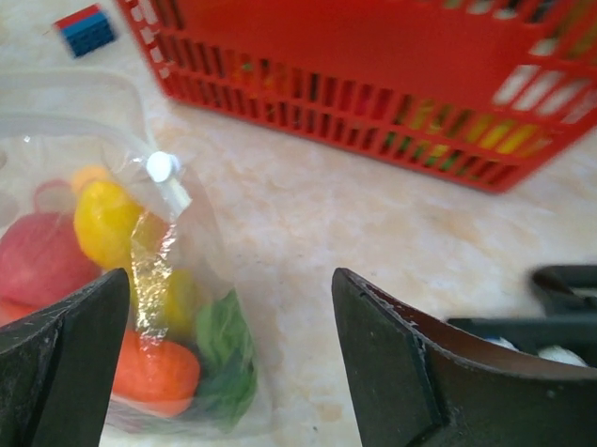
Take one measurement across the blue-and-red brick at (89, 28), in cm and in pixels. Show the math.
Real size ≈ 6.1 cm
Edge pixels: (64, 41), (108, 19)
Size in pixels = sqrt((108 - 64)^2 + (41 - 19)^2) = 49 px
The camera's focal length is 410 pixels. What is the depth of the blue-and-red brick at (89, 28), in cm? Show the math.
Distance from the camera = focal length * real size / size in pixels = 410 * 6.1 / 49 = 51.0 cm
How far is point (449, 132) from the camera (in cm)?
34.0
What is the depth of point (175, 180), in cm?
20.9
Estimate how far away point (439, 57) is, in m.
0.276
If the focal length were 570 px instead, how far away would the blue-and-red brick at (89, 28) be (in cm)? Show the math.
Distance from the camera = focal length * real size / size in pixels = 570 * 6.1 / 49 = 71.0 cm
